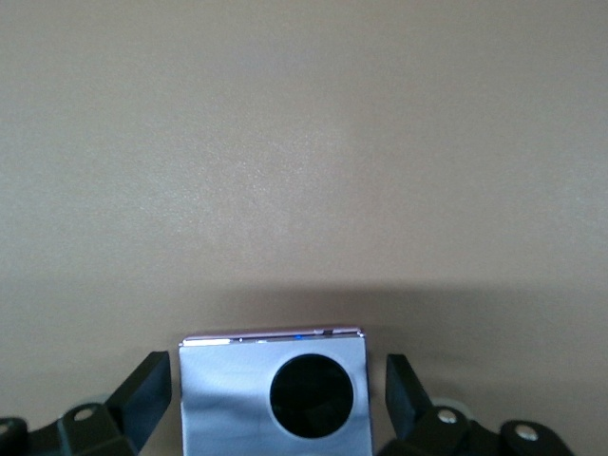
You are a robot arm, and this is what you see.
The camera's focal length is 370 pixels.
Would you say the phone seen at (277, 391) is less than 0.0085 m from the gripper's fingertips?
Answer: No
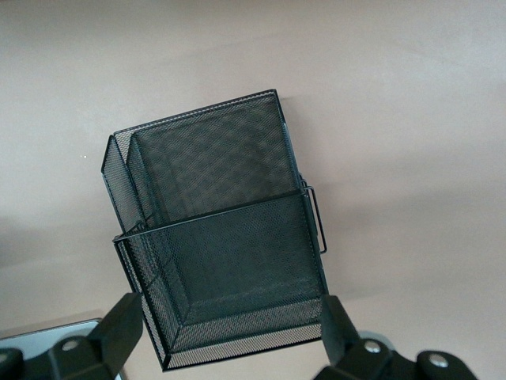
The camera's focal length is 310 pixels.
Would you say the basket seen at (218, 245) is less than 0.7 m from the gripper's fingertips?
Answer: Yes
